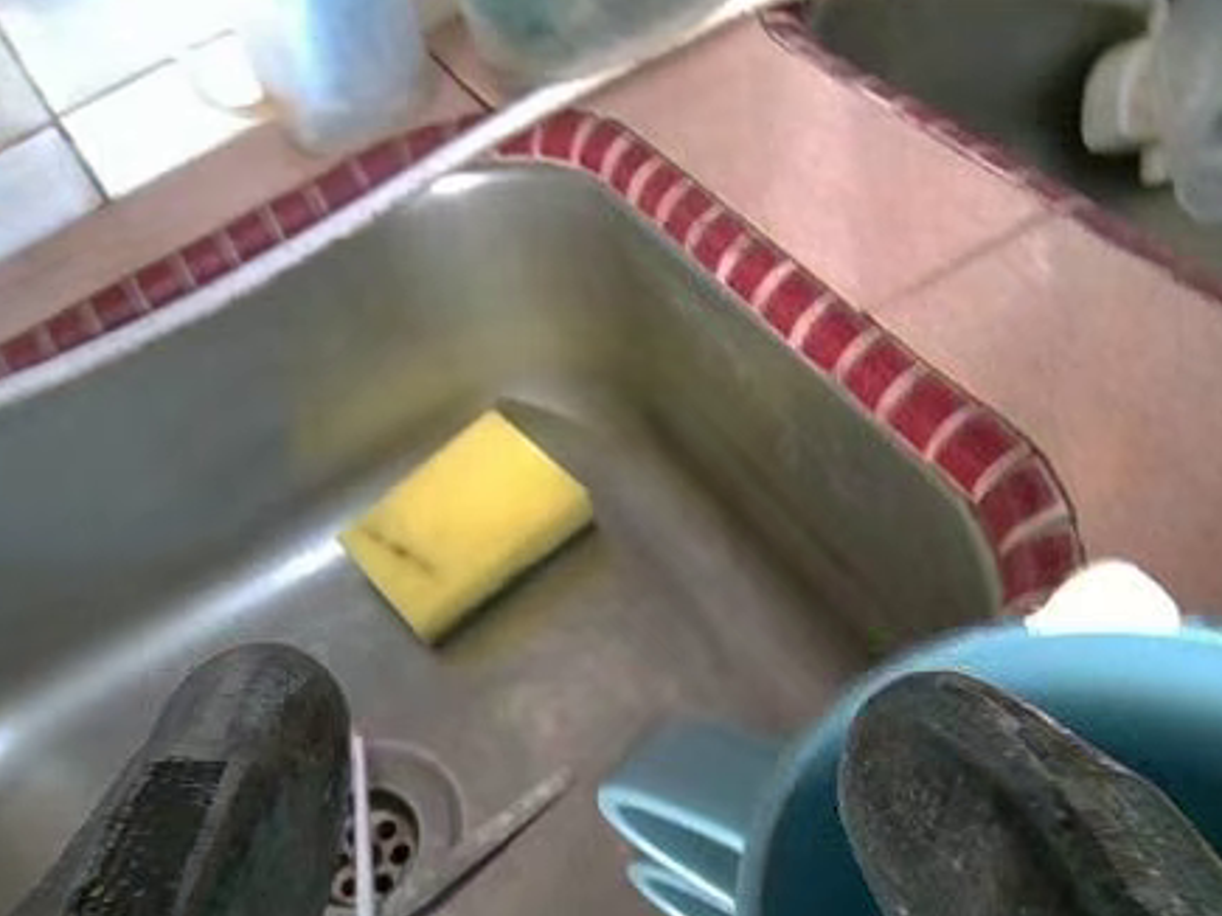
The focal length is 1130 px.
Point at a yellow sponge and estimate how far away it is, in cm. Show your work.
Location: (487, 507)
Edges: (385, 594), (549, 458)
Size in the image = sqrt((549 - 385)**2 + (594 - 458)**2) = 213 px
Actual size ~ 9.3 cm
Depth = focal length * actual size / size in the image = 1130 * 9.3 / 213 = 49.3 cm
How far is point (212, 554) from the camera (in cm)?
50.6
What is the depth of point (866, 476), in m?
0.318
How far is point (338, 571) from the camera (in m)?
0.521
